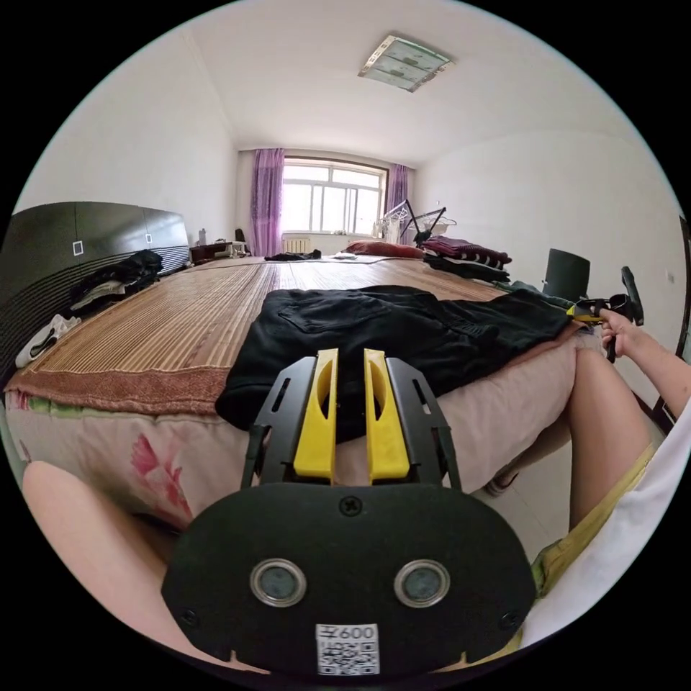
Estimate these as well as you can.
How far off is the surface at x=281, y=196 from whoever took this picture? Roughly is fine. Depth: 3980 mm.
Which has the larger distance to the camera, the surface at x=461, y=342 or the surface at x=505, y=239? The surface at x=505, y=239, it's more distant.
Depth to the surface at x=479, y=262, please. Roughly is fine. Approximately 1048 mm.
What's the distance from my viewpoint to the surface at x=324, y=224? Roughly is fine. That's 4803 mm.
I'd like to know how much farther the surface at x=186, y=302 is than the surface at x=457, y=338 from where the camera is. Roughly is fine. Around 201 mm deeper.
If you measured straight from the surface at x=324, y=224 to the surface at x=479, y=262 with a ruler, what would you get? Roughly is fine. Close to 4962 mm.
